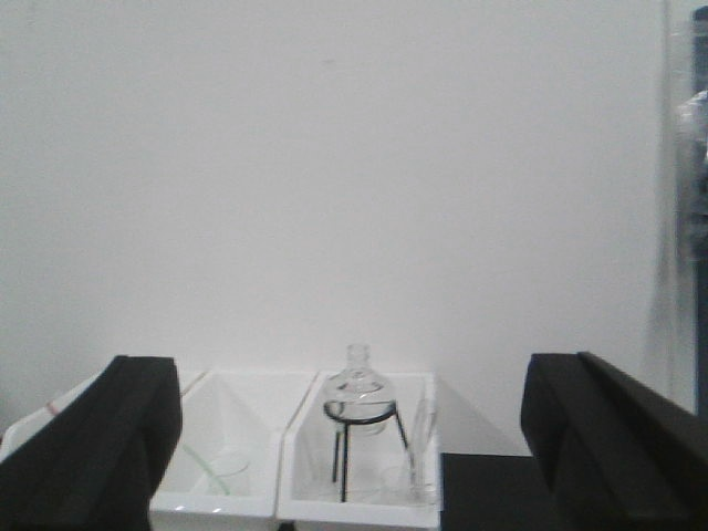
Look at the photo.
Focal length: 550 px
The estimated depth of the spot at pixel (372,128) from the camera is 27.6 in.
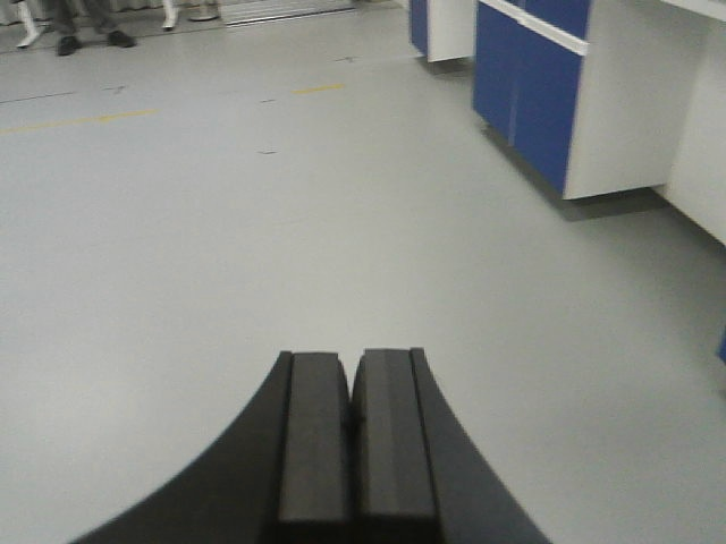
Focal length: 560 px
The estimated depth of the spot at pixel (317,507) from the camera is 3.3 in.
